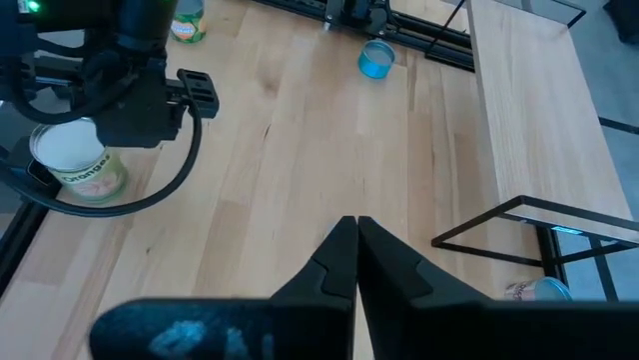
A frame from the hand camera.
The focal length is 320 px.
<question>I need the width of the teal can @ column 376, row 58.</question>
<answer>approximately 6.1 centimeters</answer>
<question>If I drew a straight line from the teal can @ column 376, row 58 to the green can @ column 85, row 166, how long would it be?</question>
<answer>approximately 48.6 centimeters</answer>
